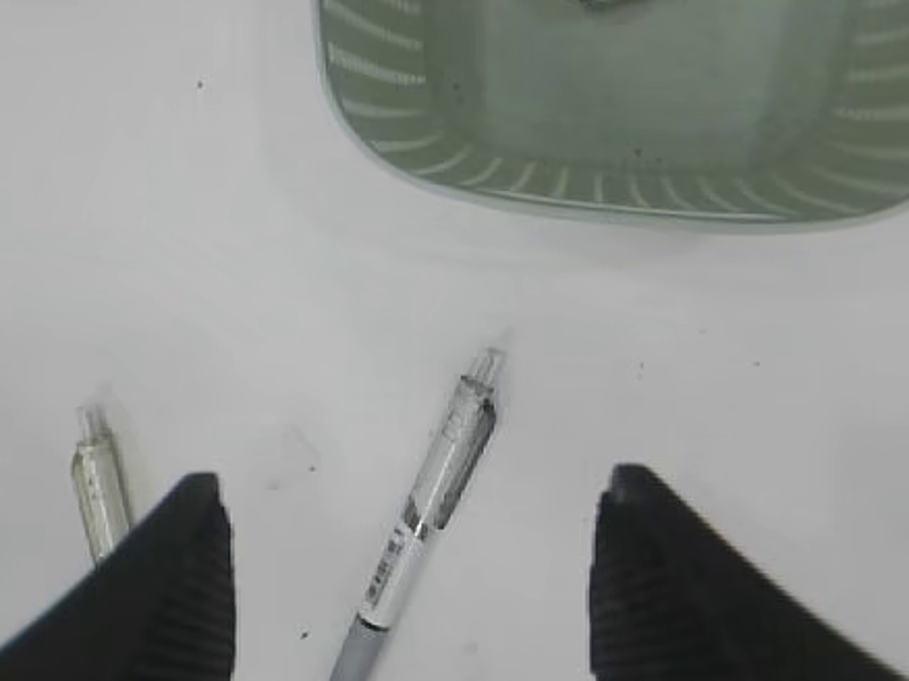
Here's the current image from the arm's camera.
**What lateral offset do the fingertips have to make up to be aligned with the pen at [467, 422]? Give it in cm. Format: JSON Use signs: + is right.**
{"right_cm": 2.2}

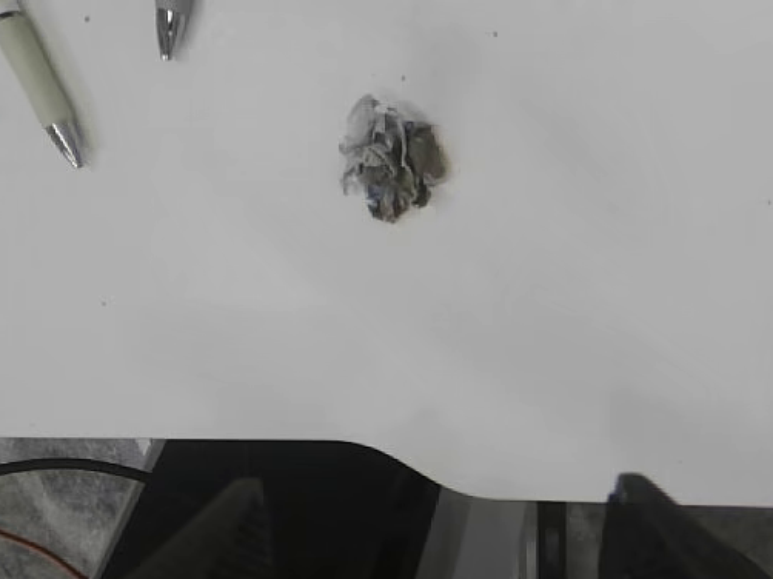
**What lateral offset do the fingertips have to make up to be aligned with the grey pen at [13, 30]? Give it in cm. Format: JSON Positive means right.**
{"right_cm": -14.2}

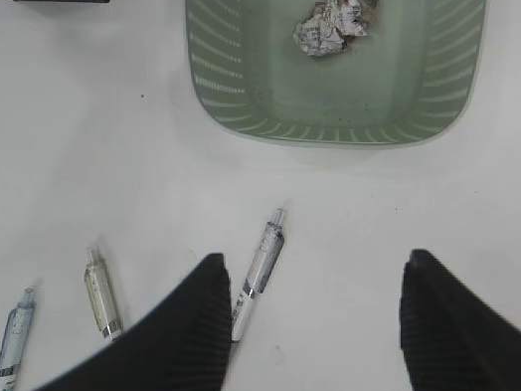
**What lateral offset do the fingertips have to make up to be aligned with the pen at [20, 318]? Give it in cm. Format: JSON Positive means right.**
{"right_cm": -20.2}

